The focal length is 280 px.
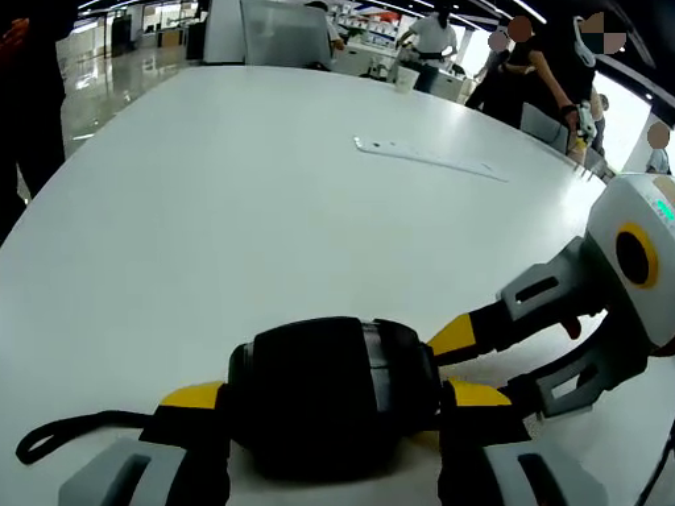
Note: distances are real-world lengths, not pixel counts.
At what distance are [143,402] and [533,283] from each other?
23.9 centimetres

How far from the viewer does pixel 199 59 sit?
3.61 meters

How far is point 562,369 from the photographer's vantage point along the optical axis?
95 mm

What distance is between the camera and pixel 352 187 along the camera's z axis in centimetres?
31.0

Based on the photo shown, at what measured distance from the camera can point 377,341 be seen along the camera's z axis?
3.21 inches

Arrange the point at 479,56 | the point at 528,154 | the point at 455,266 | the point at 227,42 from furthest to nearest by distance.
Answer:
the point at 479,56, the point at 227,42, the point at 528,154, the point at 455,266

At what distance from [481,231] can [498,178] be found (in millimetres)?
227

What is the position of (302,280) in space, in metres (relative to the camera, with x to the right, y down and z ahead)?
(-0.027, 0.021, 0.211)

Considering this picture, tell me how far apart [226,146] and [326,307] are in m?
0.27

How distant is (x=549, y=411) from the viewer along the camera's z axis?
0.09 metres

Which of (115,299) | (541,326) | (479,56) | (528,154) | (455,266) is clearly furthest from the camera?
(479,56)

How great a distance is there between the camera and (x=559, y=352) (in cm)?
20.0

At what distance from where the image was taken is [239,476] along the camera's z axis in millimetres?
106

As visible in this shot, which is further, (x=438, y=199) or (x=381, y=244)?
(x=438, y=199)

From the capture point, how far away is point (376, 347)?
0.08 m

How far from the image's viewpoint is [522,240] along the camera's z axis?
0.32 meters

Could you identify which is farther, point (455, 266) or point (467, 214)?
point (467, 214)

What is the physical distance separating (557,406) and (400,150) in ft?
1.33

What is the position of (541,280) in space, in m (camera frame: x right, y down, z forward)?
(0.113, 0.015, 0.124)

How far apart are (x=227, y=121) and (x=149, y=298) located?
33.5 cm

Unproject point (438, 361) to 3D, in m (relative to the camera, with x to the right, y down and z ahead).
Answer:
(0.058, 0.063, 0.146)

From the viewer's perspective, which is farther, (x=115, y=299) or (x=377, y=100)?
(x=377, y=100)

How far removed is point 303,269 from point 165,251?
0.396ft
